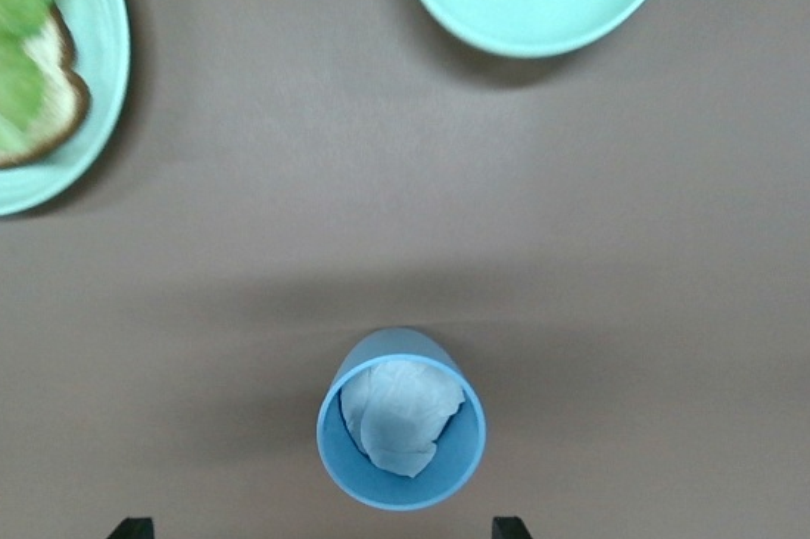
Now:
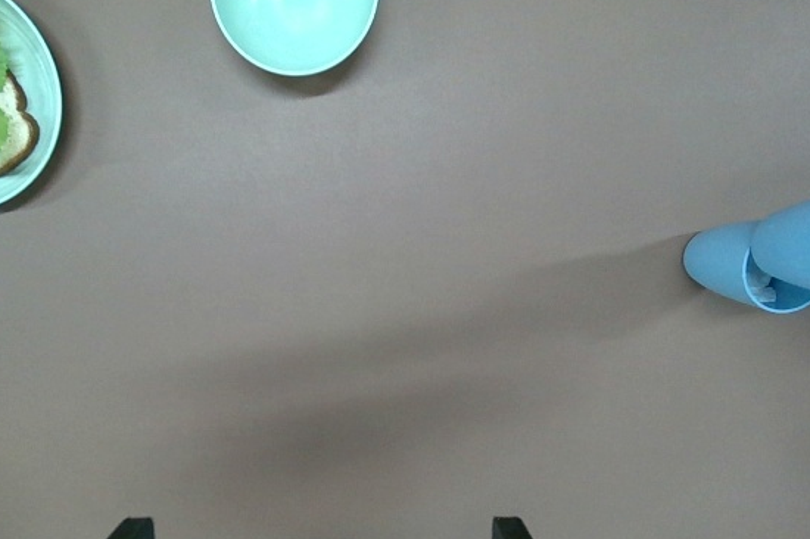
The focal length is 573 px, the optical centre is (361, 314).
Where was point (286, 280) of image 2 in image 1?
hidden
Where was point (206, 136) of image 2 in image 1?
[340, 133]
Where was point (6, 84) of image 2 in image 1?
[47, 25]
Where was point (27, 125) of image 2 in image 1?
[72, 92]
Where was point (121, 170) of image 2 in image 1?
[206, 172]
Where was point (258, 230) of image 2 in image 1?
[398, 282]
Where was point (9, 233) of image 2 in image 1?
[34, 248]
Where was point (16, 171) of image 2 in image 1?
[52, 160]
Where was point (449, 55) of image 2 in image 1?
[738, 42]
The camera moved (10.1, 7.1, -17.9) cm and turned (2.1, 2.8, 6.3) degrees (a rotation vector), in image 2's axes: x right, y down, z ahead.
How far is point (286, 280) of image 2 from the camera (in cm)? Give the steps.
Same point in image 1: hidden, so can't triangulate
Depth by eye ~ 54.8 cm
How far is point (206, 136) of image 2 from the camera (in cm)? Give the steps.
Same point in image 1: (340, 133)
Lens distortion: small
Corrected for the turn = (340, 133) rotated by (-2.1, -2.8, -6.3) degrees = (294, 160)
Disparity in x = 294 - 206 = 88 px
Pixels from centre = 294 - 361 = -67 px
Depth = (focal length * move right - pixels from centre * move ahead) / disparity = (573 * 10.1 - (-67) * (-17.9)) / 88 = (5787.3 - 1199.3) / 88 = 4588 / 88 = 52.1 cm
